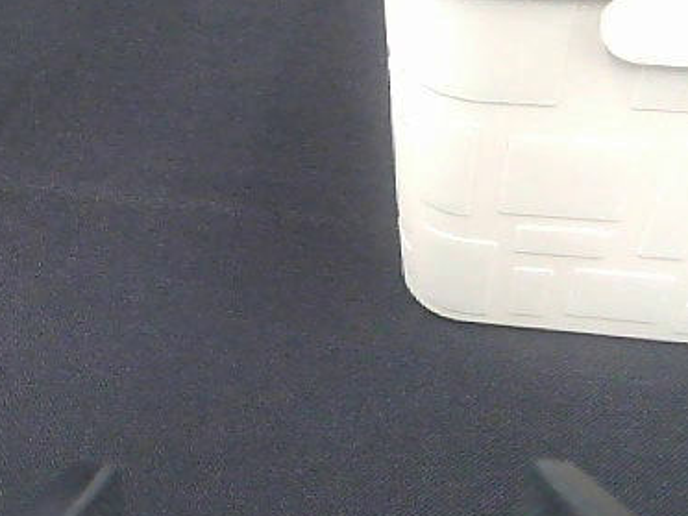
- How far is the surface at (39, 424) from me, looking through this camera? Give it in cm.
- Approximately 41.8cm.
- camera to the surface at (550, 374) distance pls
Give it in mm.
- Maybe 432mm.
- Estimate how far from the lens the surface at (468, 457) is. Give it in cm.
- It's roughly 40.3cm from the lens.
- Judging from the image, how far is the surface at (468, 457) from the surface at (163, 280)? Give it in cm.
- Roughly 18.0cm in a straight line.
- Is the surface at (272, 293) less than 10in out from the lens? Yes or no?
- No
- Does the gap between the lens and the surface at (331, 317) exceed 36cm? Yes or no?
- Yes
